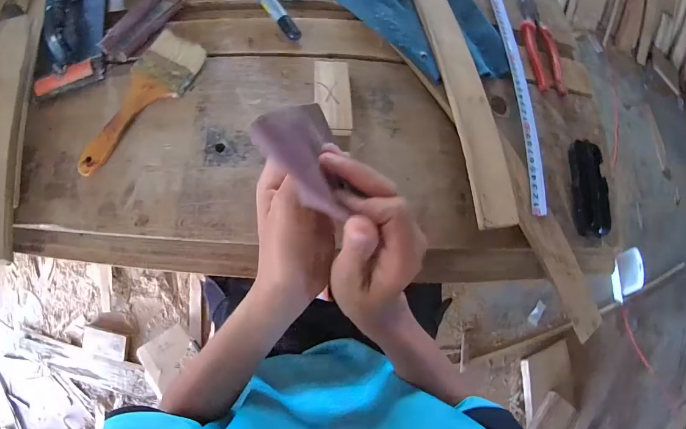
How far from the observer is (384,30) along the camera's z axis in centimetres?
38.2

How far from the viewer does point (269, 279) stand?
0.235 meters

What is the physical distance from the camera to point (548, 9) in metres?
0.451

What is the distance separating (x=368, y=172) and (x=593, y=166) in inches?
13.02

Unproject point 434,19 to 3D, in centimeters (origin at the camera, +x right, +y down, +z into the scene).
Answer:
(11.5, -22.0, 38.5)

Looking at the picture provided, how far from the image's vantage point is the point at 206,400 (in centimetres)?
27.4

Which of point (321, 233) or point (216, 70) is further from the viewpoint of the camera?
point (216, 70)

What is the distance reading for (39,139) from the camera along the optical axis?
1.058 feet

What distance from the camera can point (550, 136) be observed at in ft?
1.323

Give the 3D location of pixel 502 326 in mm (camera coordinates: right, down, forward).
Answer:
(577, 386, 1206)

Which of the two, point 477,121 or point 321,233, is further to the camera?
point 477,121

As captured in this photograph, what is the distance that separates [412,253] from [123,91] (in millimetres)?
341

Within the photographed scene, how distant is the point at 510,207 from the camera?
340 millimetres

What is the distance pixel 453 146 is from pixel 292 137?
0.221 metres

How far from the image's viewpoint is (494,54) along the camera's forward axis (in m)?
0.406

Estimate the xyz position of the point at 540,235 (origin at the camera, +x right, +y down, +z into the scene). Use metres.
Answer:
(0.208, 0.022, 0.354)

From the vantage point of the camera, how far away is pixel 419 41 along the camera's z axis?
0.381 metres

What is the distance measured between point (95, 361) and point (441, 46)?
4.344 feet

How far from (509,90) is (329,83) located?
0.741 feet

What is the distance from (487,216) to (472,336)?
0.999 m
